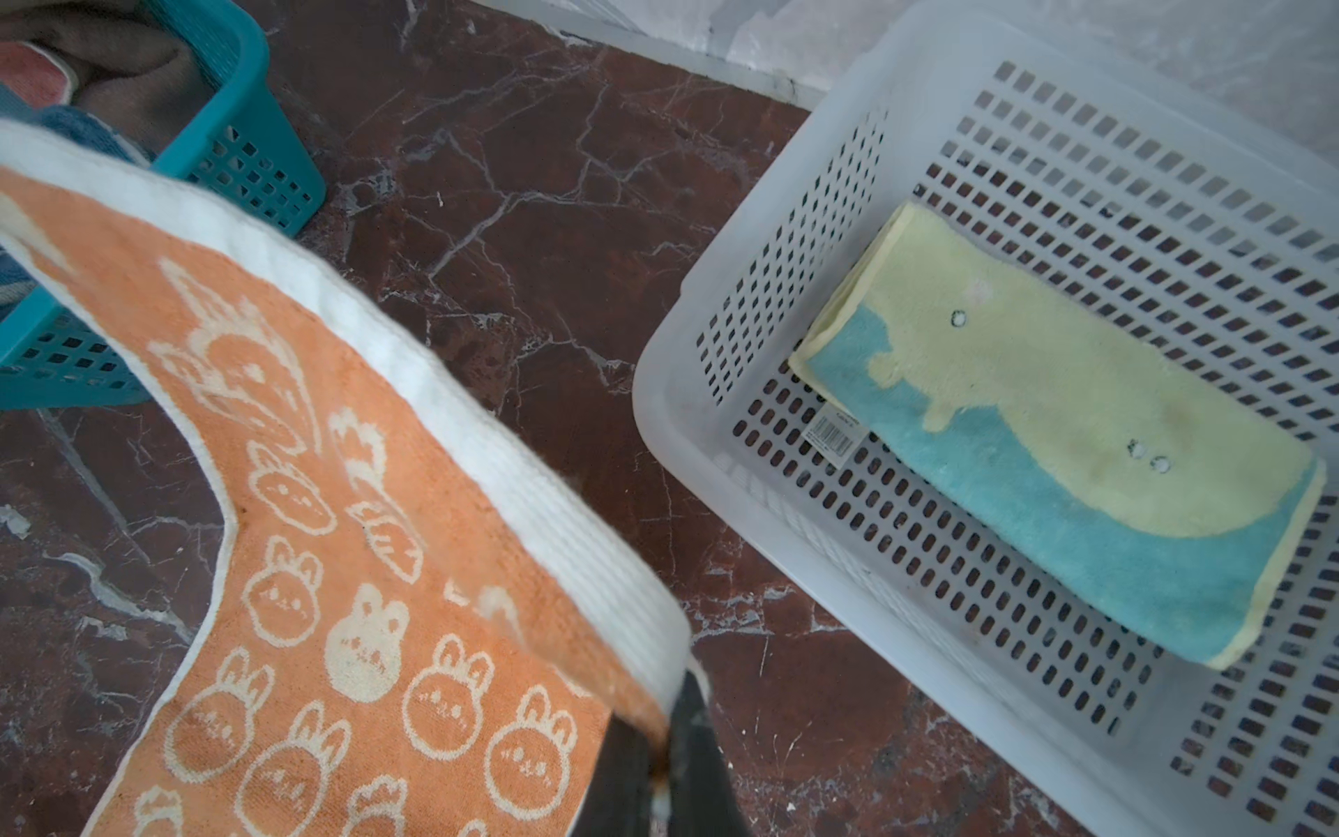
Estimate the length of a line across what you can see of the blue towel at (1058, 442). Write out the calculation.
Actual size: about 13.1 cm
Opposite edges: (1000, 535), (1126, 335)
Size in pixels = sqrt((1126 - 1000)^2 + (535 - 335)^2) = 236 px
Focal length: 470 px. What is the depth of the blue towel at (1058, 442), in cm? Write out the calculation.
Distance = focal length * actual size / size in pixels = 470 * 13.1 / 236 = 26.1 cm
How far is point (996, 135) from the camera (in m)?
0.252
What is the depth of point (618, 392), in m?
0.311
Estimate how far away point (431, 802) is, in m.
0.233
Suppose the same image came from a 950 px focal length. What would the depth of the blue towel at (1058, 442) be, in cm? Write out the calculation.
Distance = focal length * actual size / size in pixels = 950 * 13.1 / 236 = 52.7 cm
